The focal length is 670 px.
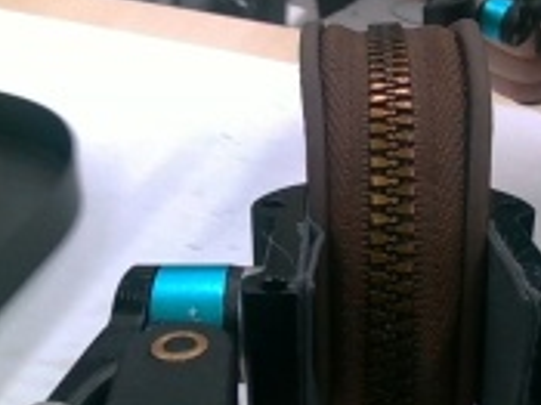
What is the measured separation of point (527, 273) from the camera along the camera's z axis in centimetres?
7.8

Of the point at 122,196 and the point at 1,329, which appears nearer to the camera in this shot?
the point at 1,329

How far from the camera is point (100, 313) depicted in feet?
0.961

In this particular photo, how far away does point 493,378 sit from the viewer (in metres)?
0.085

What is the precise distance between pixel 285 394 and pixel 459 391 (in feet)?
0.084

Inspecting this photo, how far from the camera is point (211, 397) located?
0.066 meters

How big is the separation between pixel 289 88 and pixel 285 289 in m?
0.406

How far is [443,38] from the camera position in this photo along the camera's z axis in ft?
0.316

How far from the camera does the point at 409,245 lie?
91mm

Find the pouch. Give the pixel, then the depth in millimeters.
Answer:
[391, 248], 91 millimeters

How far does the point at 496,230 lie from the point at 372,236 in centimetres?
1.7

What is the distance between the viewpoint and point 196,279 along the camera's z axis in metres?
0.094

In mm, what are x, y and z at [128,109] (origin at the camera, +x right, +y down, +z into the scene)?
(-89, -58, 439)

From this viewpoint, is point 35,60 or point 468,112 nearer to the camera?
point 468,112

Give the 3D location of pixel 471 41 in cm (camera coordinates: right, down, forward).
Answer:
(2.9, -2.3, 9.5)

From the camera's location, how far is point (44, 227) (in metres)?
0.309

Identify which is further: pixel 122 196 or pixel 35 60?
pixel 35 60

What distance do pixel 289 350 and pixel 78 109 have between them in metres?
0.382
